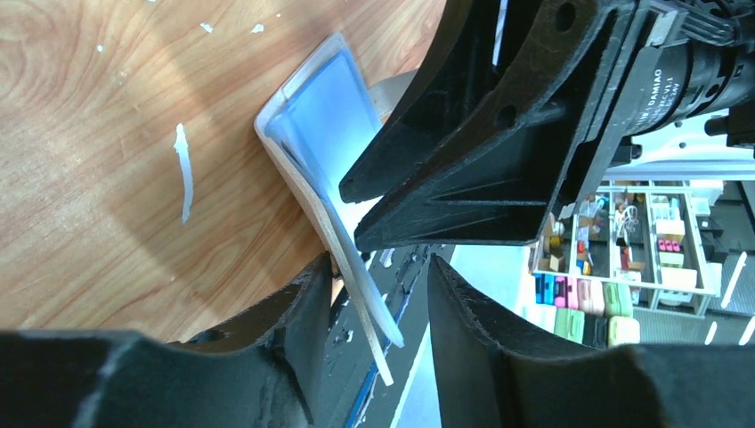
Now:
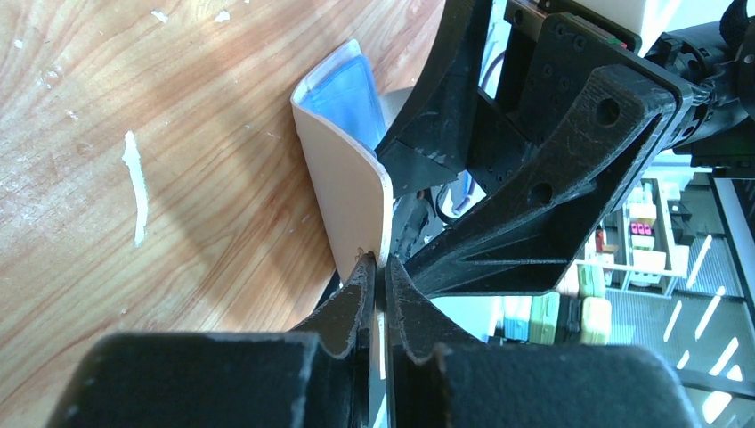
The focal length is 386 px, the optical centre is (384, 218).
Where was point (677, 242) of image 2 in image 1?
[709, 260]
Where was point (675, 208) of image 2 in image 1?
[705, 223]
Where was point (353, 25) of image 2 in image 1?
[371, 38]
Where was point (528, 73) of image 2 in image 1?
moved
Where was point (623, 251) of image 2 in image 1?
[651, 269]
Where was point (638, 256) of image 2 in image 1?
[667, 273]
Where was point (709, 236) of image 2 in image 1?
[743, 253]
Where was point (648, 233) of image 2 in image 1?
[677, 249]
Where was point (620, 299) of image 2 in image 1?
[648, 318]
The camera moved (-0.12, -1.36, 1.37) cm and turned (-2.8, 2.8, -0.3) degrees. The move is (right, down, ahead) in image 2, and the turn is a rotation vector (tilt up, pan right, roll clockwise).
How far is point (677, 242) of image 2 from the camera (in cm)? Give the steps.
Match in image 1: (709, 260)
Lens distortion: small
Corrected for the turn = (709, 260) rotated by (2.8, -2.8, 0.3) degrees = (677, 241)
Parallax in y = 241 − 242 = -1 px, too small to triangulate
Depth by eye ≈ 416.4 cm
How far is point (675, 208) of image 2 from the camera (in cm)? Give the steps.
Match in image 1: (705, 223)
Lens distortion: small
Corrected for the turn = (705, 223) rotated by (2.8, -2.8, 0.3) degrees = (674, 206)
Parallax in y = 206 − 208 = -2 px, too small to triangulate
Depth by eye ≈ 440.1 cm
